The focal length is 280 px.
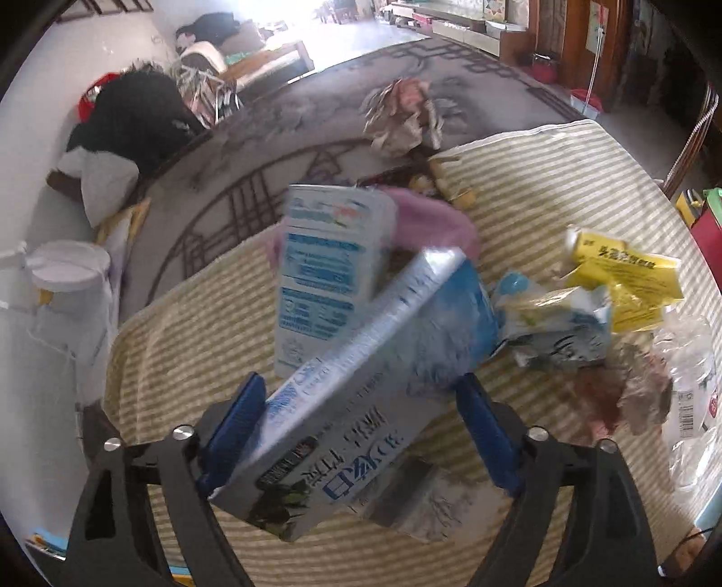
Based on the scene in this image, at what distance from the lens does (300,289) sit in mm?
147

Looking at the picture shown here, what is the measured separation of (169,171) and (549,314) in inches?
22.30

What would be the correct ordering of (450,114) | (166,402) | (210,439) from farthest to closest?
(450,114) > (166,402) > (210,439)

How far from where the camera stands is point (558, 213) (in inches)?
7.42

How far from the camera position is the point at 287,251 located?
14.7 centimetres

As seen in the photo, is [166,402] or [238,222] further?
[238,222]

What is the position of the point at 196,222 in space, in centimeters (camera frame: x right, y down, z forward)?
(-20.3, -10.1, 28.7)

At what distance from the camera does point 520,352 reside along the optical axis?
15.5cm

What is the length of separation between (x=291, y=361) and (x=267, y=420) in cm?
5.8

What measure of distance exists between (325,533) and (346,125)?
1.327 feet

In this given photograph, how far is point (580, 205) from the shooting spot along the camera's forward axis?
0.608 feet

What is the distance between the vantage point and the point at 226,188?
0.967 feet

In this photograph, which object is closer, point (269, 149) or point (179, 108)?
point (269, 149)

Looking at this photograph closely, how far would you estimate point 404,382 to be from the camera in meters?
0.107

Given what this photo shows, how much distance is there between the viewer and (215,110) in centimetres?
90.8

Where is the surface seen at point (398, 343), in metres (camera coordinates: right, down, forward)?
(0.014, 0.015, 0.105)

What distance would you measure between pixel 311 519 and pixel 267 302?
168 mm

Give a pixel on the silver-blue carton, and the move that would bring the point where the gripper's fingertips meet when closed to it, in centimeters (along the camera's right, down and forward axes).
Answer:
[361, 407], offset (0.0, 0.4, -3.0)
